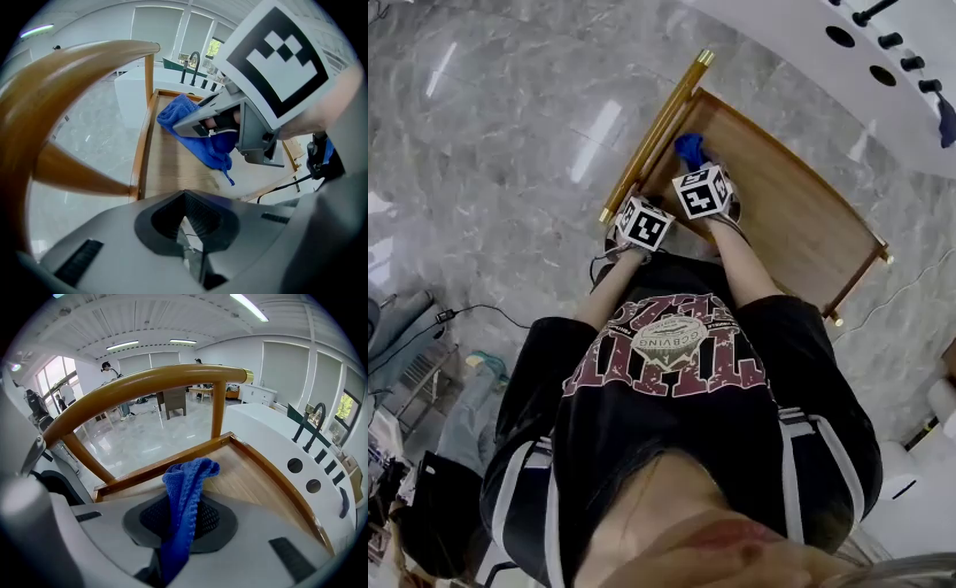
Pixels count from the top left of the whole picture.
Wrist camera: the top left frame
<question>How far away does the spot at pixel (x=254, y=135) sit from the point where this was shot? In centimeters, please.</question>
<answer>Approximately 6.9 centimeters.</answer>
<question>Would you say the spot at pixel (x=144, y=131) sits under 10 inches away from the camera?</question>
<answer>yes</answer>
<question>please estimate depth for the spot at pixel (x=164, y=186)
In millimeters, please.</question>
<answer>120 millimeters, roughly.</answer>
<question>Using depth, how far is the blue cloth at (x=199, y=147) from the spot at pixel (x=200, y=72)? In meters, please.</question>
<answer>approx 2.612 meters</answer>
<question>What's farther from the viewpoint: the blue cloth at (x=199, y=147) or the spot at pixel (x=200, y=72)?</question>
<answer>The spot at pixel (x=200, y=72), I'd say.</answer>
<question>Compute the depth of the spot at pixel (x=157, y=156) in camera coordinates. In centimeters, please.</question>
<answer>I'd estimate 14.0 centimeters.</answer>
